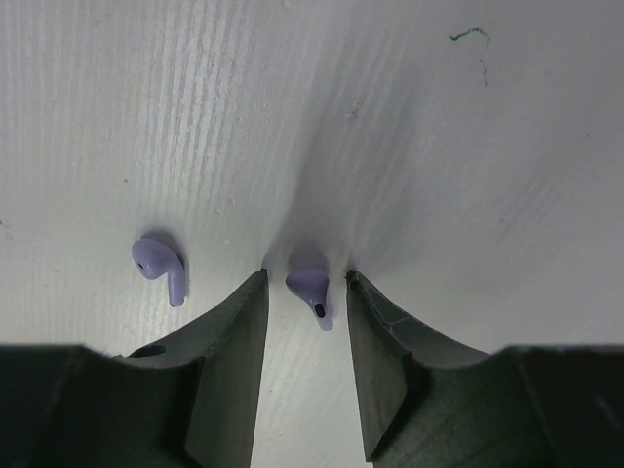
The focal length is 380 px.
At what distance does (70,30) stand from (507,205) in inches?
5.87

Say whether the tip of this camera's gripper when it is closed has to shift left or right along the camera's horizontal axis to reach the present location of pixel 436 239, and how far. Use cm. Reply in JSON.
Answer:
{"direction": "right", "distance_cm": 4.8}

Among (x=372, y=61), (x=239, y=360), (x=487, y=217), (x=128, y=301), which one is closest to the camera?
(x=239, y=360)

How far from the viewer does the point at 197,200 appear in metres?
0.137

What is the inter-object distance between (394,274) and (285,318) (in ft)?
0.165

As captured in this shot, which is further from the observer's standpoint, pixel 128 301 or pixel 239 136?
pixel 128 301

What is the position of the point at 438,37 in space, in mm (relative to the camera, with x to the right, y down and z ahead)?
(36, -56, 107)

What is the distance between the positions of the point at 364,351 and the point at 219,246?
7.1 cm

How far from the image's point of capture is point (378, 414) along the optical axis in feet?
0.274

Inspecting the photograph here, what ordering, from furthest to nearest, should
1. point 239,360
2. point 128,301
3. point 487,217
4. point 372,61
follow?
point 128,301, point 487,217, point 372,61, point 239,360

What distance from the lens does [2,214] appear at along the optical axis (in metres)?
0.144

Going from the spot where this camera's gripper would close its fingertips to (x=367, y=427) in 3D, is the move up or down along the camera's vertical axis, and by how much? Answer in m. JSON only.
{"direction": "down", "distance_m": 0.034}

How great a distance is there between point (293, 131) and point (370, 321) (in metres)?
0.065

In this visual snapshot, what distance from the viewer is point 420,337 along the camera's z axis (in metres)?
0.083

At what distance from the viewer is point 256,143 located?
4.93 inches

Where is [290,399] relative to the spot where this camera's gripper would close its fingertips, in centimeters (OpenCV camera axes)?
(-0.9, 6.6, 4.1)

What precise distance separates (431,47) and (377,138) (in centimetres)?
3.0

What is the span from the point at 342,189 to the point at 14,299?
0.500 ft

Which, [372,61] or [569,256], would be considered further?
[569,256]

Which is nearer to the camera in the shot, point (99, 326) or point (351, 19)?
point (351, 19)

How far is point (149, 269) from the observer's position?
0.138m

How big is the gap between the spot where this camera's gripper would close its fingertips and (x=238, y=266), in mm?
28

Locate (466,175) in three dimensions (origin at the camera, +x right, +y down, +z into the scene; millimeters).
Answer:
(52, -20, 127)

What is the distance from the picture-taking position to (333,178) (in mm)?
130

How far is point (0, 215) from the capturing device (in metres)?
0.144

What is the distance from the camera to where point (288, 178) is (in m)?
0.131

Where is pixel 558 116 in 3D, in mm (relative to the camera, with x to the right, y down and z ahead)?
(76, -37, 116)
